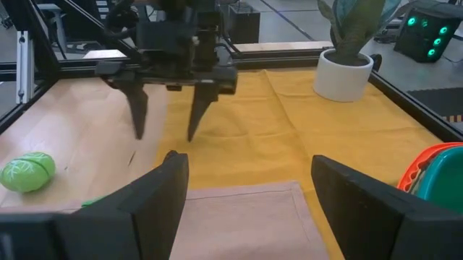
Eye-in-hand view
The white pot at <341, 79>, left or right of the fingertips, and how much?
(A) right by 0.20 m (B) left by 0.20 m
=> A
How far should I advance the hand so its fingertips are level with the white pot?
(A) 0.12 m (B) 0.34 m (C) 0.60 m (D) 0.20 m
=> B
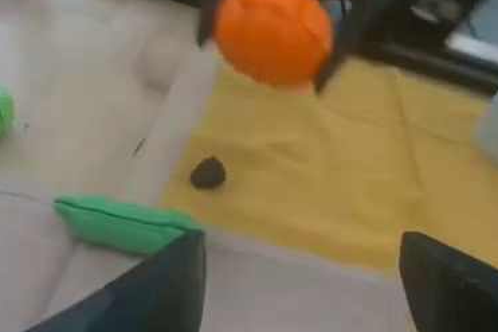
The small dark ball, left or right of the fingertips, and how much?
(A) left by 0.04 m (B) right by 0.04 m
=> A
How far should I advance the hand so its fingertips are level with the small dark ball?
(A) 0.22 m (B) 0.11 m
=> A
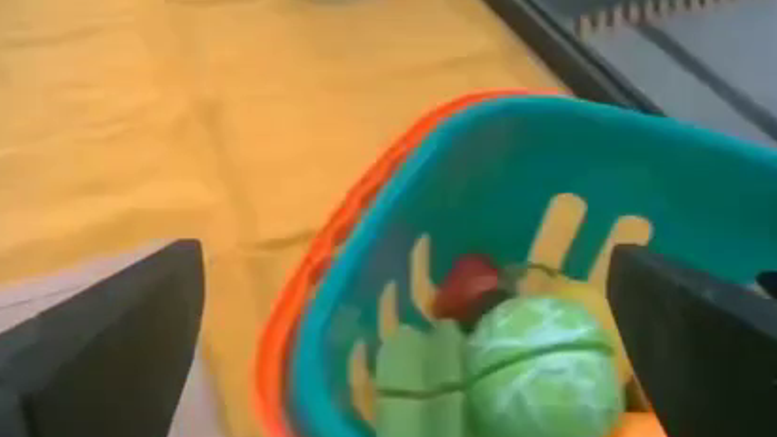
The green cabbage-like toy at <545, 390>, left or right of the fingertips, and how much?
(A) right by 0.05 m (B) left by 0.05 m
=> A
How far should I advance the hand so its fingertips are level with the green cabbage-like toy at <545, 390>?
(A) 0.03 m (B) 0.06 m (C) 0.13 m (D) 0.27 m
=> B
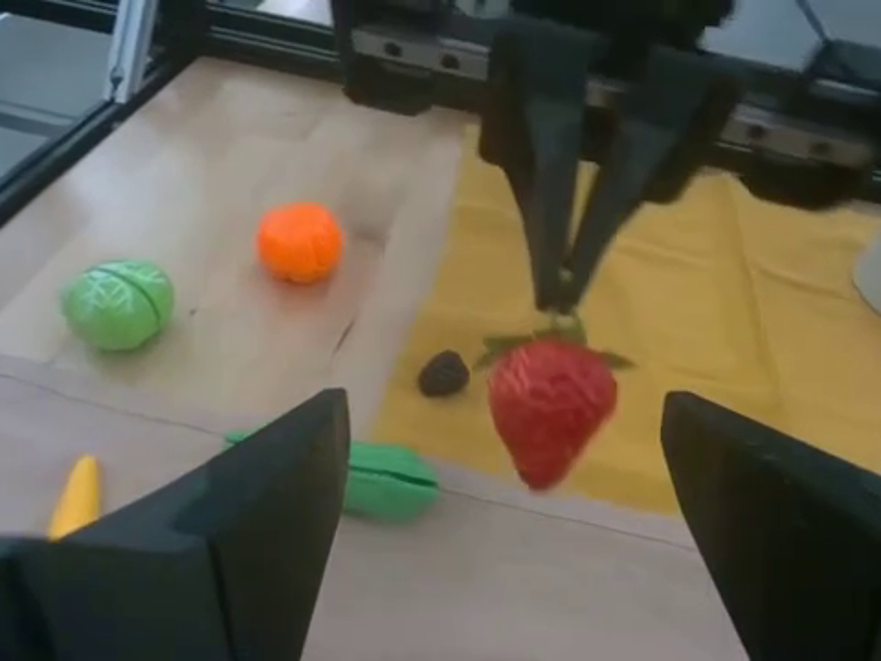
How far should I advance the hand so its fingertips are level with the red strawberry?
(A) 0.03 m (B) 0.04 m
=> A
